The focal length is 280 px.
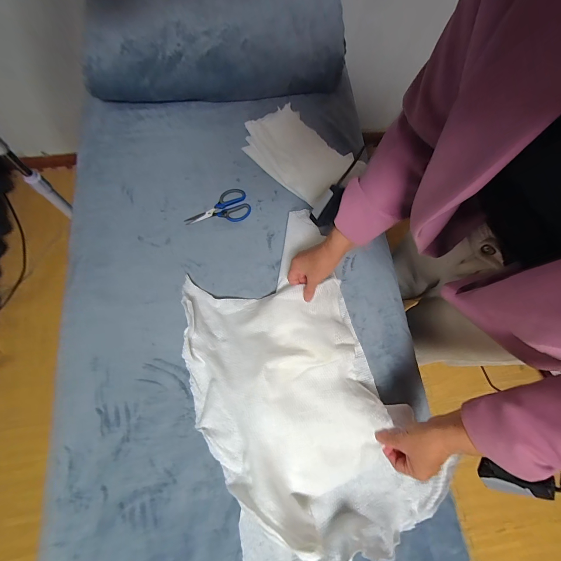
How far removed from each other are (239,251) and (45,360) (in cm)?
103.7

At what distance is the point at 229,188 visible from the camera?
24.85 inches

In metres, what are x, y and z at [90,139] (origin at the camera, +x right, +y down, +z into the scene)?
(-0.442, -0.328, 0.643)

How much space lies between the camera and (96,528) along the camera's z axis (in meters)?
0.44

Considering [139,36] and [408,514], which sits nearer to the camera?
[408,514]

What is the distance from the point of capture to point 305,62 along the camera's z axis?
64.4cm

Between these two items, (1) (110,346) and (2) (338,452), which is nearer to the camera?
(2) (338,452)

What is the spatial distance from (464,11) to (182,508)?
0.72 m

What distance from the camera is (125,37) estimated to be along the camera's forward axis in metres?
0.55

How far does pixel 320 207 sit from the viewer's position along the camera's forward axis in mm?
447

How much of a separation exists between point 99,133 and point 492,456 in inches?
36.34

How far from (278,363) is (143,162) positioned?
0.53m

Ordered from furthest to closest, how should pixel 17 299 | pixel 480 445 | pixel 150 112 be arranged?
pixel 17 299, pixel 150 112, pixel 480 445

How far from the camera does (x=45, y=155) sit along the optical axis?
1.19 meters

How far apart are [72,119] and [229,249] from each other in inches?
39.77

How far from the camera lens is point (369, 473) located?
47.9 centimetres

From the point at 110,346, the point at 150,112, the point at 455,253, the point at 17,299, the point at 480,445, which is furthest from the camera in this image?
the point at 17,299

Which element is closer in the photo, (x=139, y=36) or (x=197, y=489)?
(x=197, y=489)

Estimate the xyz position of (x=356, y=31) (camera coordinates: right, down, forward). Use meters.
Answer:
(0.276, -0.907, 1.008)

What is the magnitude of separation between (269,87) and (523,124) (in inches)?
24.99

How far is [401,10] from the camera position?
3.282ft

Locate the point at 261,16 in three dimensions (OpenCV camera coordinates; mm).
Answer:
(-42, -573, 599)

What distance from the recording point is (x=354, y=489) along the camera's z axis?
18.80 inches
